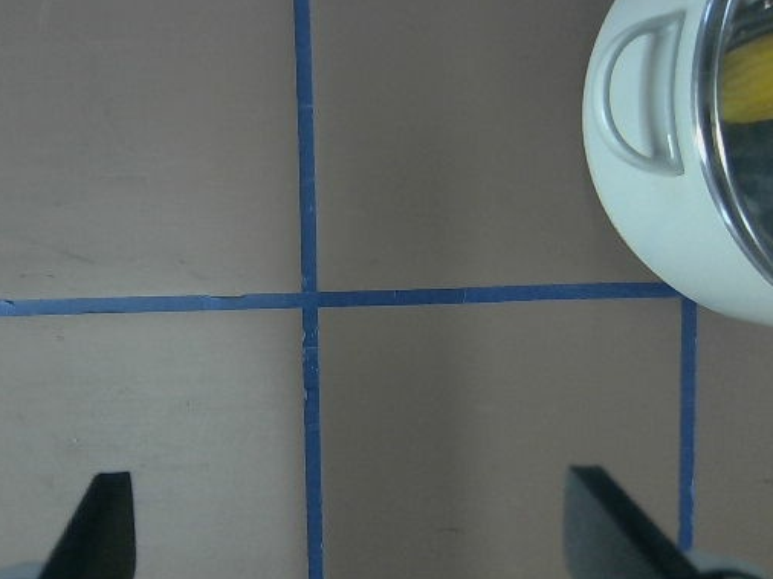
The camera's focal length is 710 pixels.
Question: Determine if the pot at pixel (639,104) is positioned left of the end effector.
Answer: Nope.

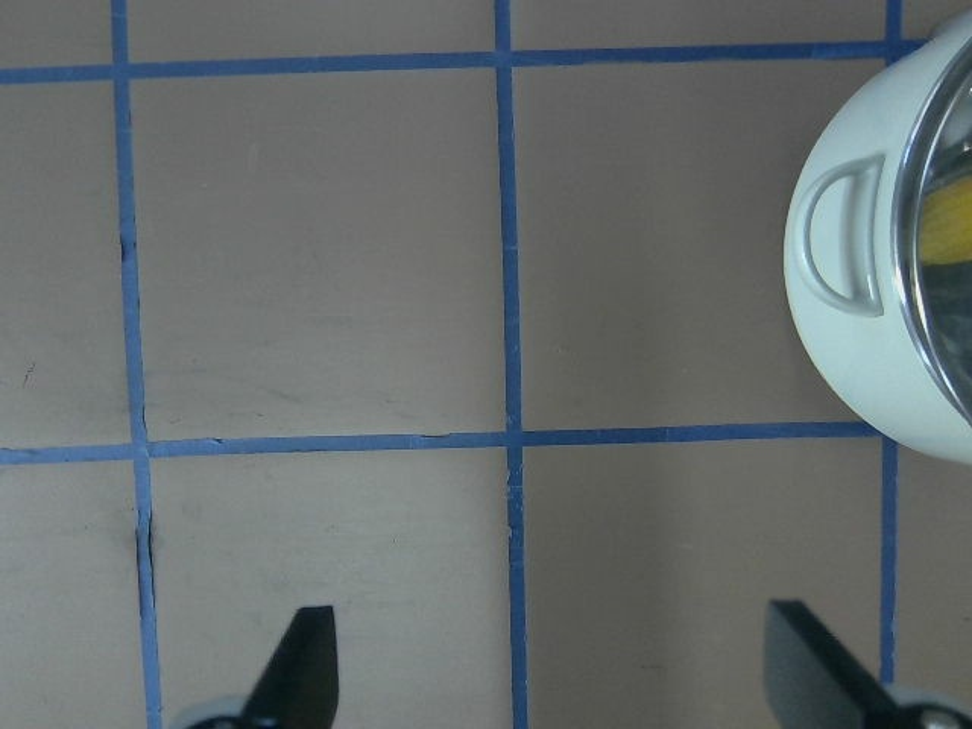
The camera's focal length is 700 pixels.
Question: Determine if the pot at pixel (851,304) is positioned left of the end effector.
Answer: Nope.

